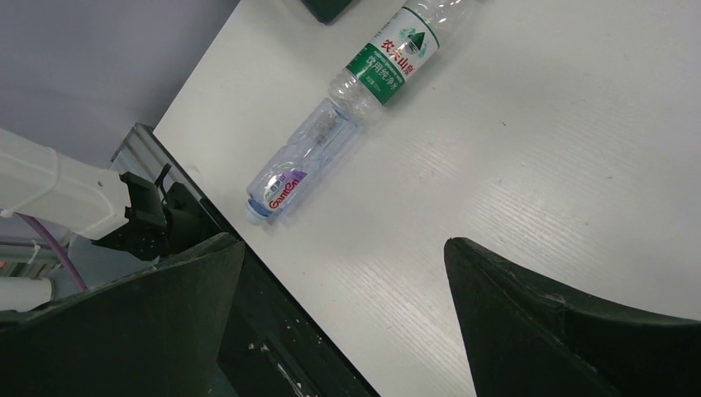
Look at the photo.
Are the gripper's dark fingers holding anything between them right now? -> No, there's nothing between them.
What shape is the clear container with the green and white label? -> Cylindrical, like a typical bottle
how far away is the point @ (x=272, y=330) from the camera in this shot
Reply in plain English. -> It's 439 mm away.
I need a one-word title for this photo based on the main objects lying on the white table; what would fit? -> Bottles
